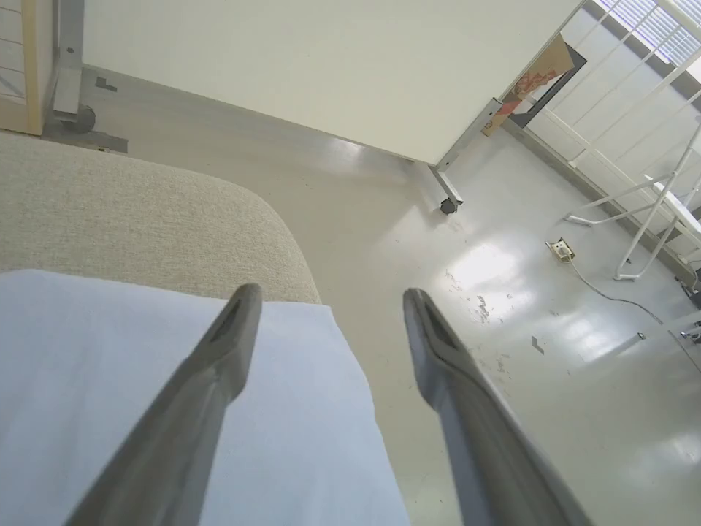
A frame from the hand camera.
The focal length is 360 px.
sensor-to-spot at pixel [667, 59] distance - 238.3 cm
measured depth of the spot at pixel [85, 347] - 15.1 cm
estimated depth of the spot at pixel [669, 198] - 195.2 cm
distance camera to the spot at pixel [77, 307] - 15.9 cm
measured depth of the spot at pixel [111, 326] - 16.2 cm
more distant: the spot at pixel [369, 236] or the spot at pixel [342, 66] - The spot at pixel [369, 236]
straight-line distance the spot at pixel [342, 66] to the spot at pixel [667, 59] - 263.3 cm
